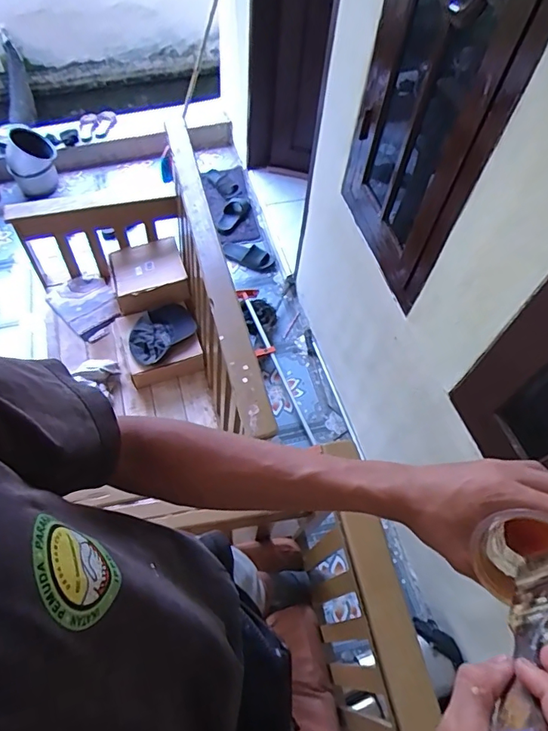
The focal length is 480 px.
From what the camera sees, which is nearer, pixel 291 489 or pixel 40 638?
pixel 40 638

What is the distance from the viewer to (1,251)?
251.1cm

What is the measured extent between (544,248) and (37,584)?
916mm

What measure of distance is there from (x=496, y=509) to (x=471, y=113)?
87.5 cm

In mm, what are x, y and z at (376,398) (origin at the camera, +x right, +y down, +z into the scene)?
(354, 122, 1703)

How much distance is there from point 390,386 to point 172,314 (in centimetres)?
81.5

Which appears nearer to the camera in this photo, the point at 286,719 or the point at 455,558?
the point at 455,558

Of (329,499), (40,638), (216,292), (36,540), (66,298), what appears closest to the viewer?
(40,638)

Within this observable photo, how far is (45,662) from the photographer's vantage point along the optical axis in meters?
0.198

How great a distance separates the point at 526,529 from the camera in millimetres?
383

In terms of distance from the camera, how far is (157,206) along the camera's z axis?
72.78 inches

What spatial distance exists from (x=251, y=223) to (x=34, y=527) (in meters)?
2.618

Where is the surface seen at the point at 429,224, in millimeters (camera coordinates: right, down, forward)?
(361, -327, 1185)

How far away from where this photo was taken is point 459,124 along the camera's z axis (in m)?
1.003

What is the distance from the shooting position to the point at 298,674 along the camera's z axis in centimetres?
116.1

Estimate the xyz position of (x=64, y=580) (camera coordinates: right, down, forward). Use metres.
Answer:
(-0.106, 0.109, 0.225)

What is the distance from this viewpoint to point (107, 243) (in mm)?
2515

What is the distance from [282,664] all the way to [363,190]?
4.513 feet

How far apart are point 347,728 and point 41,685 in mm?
1211

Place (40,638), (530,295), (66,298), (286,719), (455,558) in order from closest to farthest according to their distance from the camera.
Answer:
(40,638)
(455,558)
(286,719)
(530,295)
(66,298)

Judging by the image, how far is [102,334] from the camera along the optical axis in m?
1.837

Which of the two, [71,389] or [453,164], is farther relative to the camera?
[453,164]

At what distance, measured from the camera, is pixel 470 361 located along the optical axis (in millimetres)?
1138
